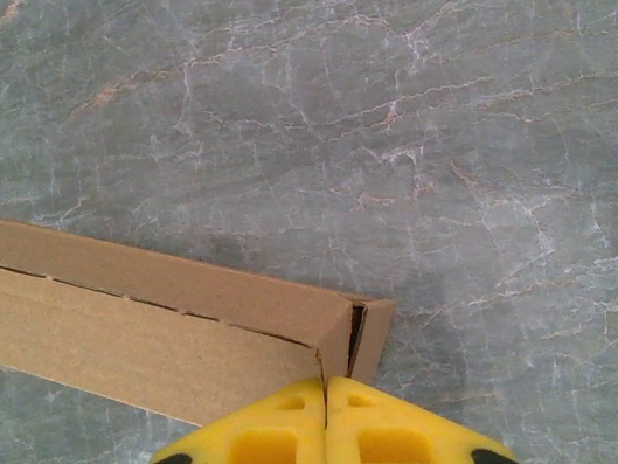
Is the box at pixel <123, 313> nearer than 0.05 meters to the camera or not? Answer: No
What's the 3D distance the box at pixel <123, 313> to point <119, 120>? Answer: 0.231 meters
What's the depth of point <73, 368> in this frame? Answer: 0.127 meters
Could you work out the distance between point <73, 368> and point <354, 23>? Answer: 0.244 meters
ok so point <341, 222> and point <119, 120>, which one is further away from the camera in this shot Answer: Point <119, 120>
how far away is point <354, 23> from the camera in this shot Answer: 0.280 meters
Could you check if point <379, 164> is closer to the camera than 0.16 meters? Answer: No
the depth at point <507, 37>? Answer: 0.257 meters
